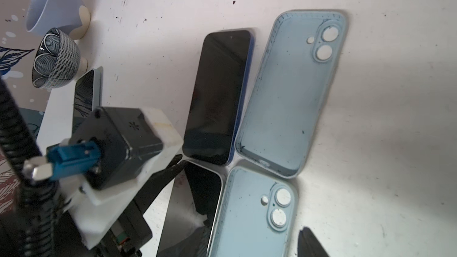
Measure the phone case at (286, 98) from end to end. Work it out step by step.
Real size ≈ 15.6 cm
Opposite edges: (264, 168), (316, 11)
Apparent size = √((316 - 264)² + (168 - 11)²) = 165 px
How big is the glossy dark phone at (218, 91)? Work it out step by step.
Real size ≈ 14.9 cm
Opposite edges: (205, 161), (231, 31)
Apparent size = √((231 - 205)² + (161 - 31)²) = 133 px
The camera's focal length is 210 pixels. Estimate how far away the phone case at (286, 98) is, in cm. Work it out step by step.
Distance from the camera = focal length × real size / apparent size = 210 × 15.6 / 165 = 19.9 cm
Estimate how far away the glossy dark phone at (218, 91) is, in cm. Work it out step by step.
Distance from the camera = focal length × real size / apparent size = 210 × 14.9 / 133 = 23.5 cm
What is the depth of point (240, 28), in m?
0.26
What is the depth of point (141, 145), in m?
0.10
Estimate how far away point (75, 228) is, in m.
0.14
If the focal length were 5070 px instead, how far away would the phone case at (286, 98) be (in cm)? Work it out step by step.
Distance from the camera = focal length × real size / apparent size = 5070 × 15.6 / 165 = 479.3 cm
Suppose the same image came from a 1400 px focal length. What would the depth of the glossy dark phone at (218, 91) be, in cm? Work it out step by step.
Distance from the camera = focal length × real size / apparent size = 1400 × 14.9 / 133 = 156.8 cm
